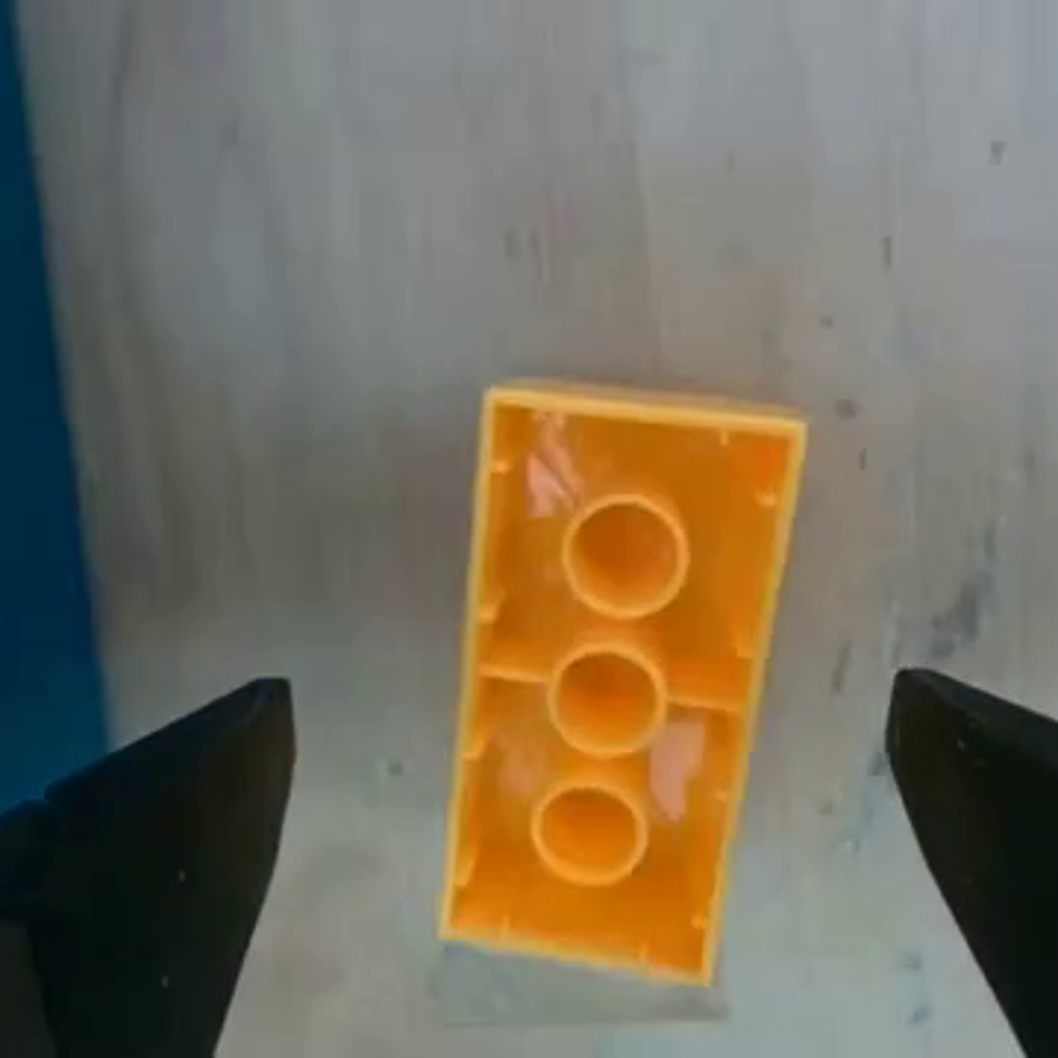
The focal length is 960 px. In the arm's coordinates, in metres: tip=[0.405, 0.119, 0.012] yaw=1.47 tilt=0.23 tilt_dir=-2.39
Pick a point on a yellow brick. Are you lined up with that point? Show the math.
Yellow brick: pixel (615, 721)
Where the gripper would land: (586, 705)
Gap right in the picture ≈ 0.004 m
Gap up in the picture ≈ 0.001 m
Picture right, in the arm's axes = (cos(yaw), sin(yaw)) = (cos(1.47), sin(1.47)) = (0.101, 0.995)
Picture up, in the arm's axes = (-sin(yaw), cos(yaw)) = (-0.995, 0.101)
Move = gap right · picture right + gap up · picture up = 0.004 · (0.101, 0.995) + 0.001 · (-0.995, 0.101) = (-0.001, 0.004) m
Goal = tip + move = (0.405, 0.119) + (-0.001, 0.004) = (0.404, 0.123) m
Length of the move = √((-0.001)² + 0.004²) = 0.004 m
Lined up (within 0.02 m)? 0.004 < 0.02, so yes
